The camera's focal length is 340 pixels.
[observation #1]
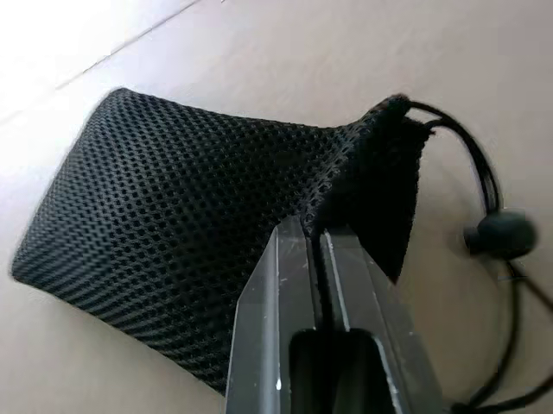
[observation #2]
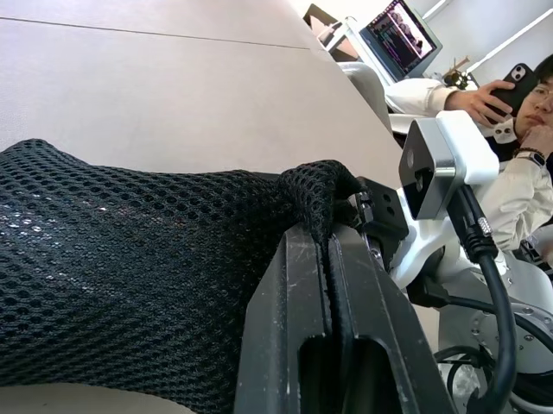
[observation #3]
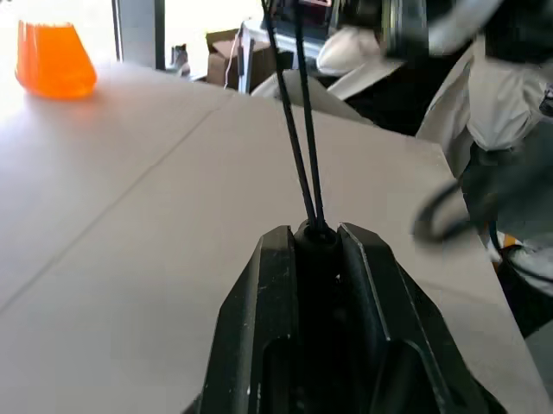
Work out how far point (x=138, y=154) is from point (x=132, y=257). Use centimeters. 17.4cm
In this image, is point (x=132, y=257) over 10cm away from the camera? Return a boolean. true
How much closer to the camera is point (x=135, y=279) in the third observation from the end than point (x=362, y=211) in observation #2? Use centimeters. 3.1cm
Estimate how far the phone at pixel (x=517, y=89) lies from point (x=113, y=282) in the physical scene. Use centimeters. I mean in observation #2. 107.6cm
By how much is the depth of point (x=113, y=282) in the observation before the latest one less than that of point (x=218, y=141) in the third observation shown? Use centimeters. 38.0cm
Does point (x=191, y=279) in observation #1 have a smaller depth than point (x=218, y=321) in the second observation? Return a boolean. false
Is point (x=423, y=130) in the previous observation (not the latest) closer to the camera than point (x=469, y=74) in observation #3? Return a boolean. true
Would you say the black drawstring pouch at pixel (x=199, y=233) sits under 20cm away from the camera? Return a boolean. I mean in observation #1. true
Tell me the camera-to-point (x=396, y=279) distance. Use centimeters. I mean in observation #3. 6.8cm
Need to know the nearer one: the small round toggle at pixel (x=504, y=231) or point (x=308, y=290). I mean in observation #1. point (x=308, y=290)
